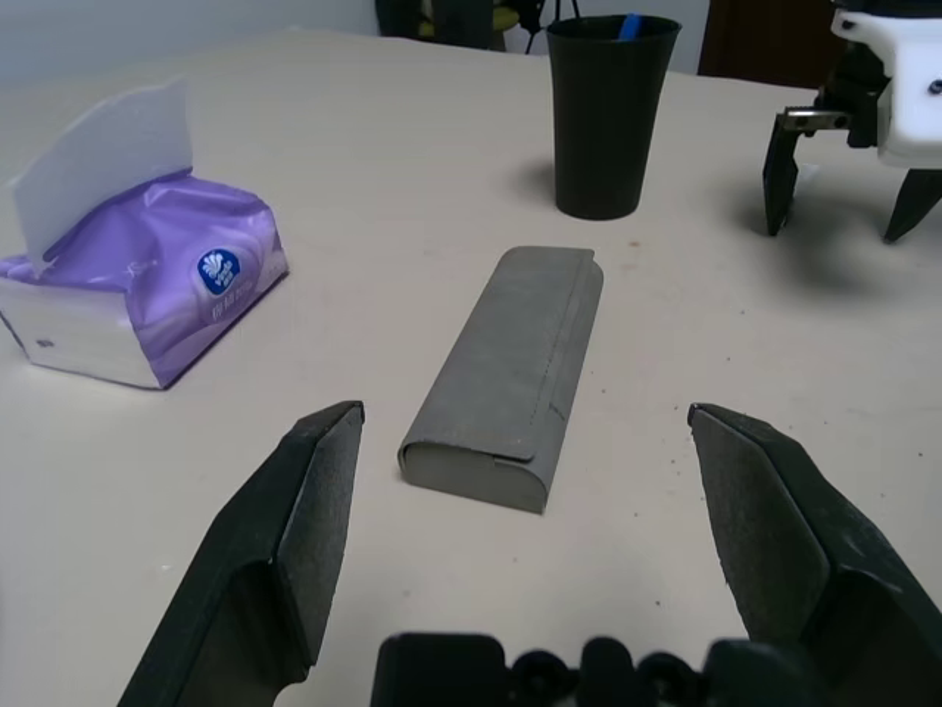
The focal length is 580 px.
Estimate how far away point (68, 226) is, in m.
0.263
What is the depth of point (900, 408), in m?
0.243
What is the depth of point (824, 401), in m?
0.250
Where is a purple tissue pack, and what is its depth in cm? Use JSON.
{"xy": [149, 257], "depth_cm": 27.6}
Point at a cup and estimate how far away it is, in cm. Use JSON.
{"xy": [607, 77], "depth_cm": 33.3}
